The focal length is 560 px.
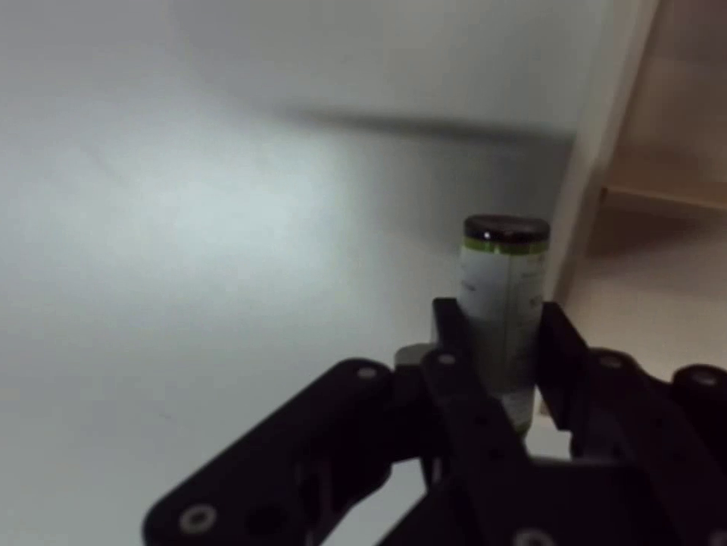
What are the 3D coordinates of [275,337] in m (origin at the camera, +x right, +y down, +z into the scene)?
(-0.038, 0.028, 0.242)

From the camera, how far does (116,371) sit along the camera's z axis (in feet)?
0.824

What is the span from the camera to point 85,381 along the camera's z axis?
0.254 m

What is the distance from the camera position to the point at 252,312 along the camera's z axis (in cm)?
23.8

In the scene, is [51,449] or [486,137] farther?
[51,449]

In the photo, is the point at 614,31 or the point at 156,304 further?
the point at 156,304

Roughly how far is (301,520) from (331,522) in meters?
0.024

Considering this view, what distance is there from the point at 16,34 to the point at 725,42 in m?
0.251

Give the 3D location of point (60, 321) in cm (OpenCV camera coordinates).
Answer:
(-12.8, 2.0, 24.5)

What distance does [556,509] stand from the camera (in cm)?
7.5

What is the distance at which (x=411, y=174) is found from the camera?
21.5 cm

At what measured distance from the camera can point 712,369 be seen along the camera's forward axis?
0.118 metres

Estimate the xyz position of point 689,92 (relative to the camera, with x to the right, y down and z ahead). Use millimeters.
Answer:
(118, -66, 195)

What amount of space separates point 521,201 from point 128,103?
153mm

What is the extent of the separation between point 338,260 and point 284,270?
0.023 metres

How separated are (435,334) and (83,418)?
7.43 inches

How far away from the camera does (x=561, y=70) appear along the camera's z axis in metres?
0.199

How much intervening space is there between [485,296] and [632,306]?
0.108 metres

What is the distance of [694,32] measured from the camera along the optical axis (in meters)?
0.187

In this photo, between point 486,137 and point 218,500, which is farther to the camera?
point 486,137

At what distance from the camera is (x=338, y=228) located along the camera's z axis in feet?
0.735

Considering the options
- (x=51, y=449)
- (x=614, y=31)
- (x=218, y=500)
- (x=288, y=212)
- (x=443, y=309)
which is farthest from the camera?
(x=51, y=449)

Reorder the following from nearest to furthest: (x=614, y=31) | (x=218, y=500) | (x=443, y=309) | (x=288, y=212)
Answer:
1. (x=218, y=500)
2. (x=443, y=309)
3. (x=614, y=31)
4. (x=288, y=212)
